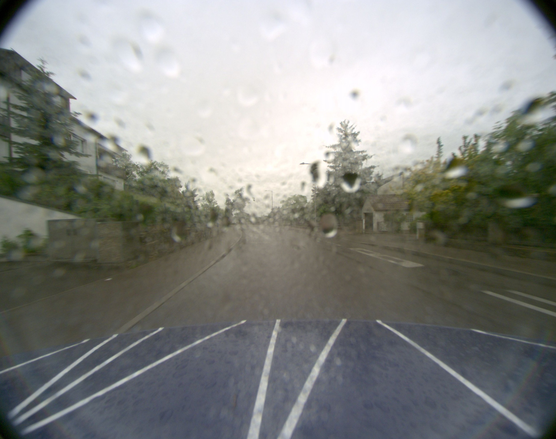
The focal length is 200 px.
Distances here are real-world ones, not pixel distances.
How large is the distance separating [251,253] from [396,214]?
17.3 m

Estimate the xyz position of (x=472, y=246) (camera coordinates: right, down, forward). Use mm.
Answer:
(8116, 1055, 8212)

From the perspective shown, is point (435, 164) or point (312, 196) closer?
point (435, 164)

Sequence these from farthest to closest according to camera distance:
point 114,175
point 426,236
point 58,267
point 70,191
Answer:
point 114,175
point 426,236
point 70,191
point 58,267

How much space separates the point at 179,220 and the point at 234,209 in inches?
2337

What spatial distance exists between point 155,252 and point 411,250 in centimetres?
1065

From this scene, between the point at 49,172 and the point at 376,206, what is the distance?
24.1m

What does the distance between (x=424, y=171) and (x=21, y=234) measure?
16264 millimetres

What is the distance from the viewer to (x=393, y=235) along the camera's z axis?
16.9 m

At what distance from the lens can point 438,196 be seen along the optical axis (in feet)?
27.9

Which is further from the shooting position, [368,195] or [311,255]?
[368,195]

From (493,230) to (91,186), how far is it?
54.8ft

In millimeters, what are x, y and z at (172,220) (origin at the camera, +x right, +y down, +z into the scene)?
(-5820, -80, 10705)

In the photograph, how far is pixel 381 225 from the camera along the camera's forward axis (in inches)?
820

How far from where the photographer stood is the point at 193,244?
478 inches

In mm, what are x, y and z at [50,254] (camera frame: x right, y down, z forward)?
(-6803, 991, 5811)

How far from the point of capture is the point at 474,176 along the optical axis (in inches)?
319

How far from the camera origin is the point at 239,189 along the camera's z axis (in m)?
69.1

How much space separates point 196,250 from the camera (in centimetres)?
1074

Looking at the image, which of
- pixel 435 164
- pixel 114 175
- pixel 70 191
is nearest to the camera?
pixel 70 191

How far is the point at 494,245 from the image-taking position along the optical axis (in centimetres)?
743

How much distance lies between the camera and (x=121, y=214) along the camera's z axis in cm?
761

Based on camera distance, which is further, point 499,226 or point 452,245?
point 452,245
